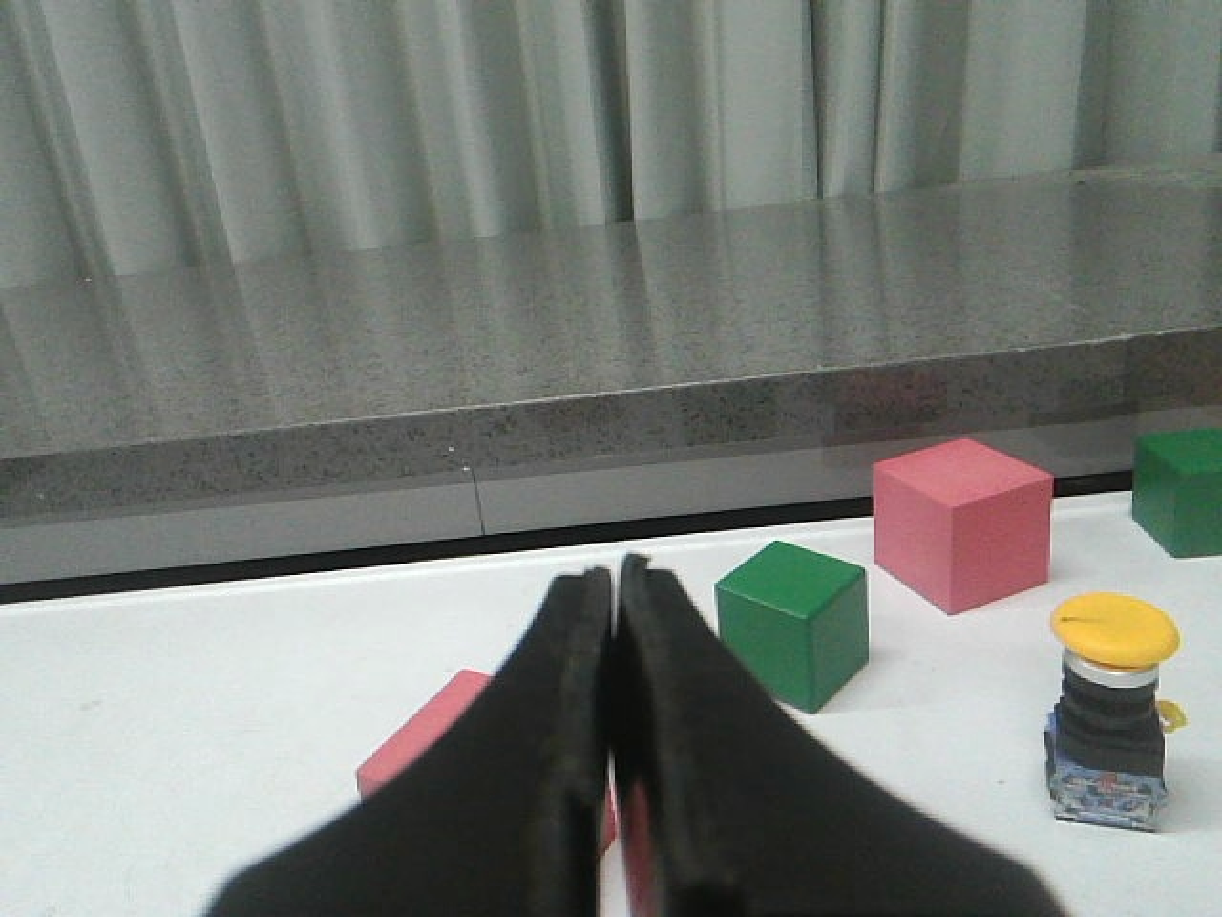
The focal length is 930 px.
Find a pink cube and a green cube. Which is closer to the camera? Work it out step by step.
Pink cube: pixel (961, 522), depth ~ 43.9 cm
Green cube: pixel (793, 619), depth ~ 39.2 cm
Compare the depths: 39.2 < 43.9
Closer to the camera: green cube
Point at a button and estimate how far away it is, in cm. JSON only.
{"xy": [1110, 713], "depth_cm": 32.0}
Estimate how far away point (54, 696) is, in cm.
48.9
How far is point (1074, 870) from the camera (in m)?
0.318
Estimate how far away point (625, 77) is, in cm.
106.0
